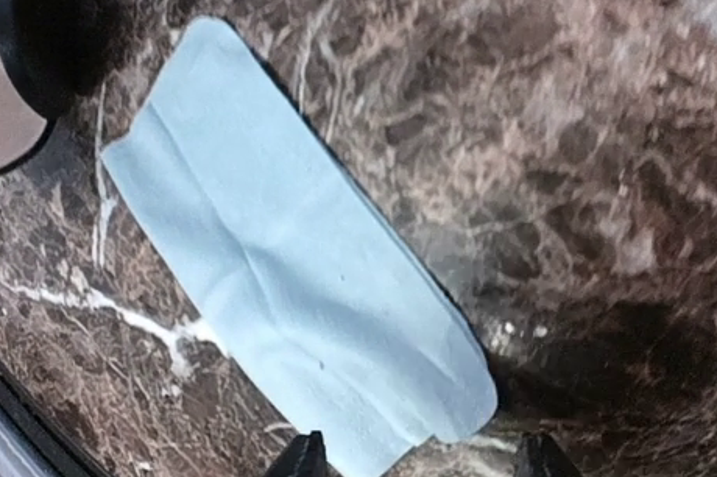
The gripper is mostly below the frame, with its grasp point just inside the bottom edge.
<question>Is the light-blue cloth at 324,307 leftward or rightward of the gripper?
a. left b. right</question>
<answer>a</answer>
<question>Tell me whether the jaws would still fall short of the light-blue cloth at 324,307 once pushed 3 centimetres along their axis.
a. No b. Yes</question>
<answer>b</answer>
